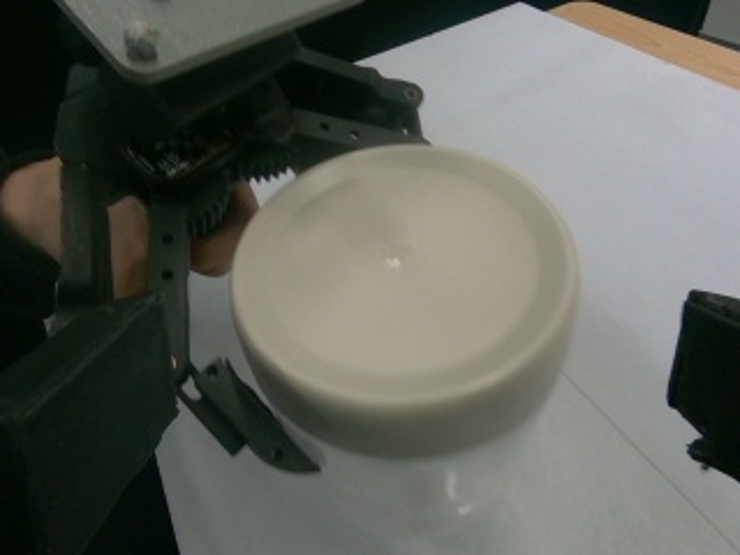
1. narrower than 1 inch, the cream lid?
no
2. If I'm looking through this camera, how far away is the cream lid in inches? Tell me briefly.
Roughly 4.5 inches from the viewpoint.
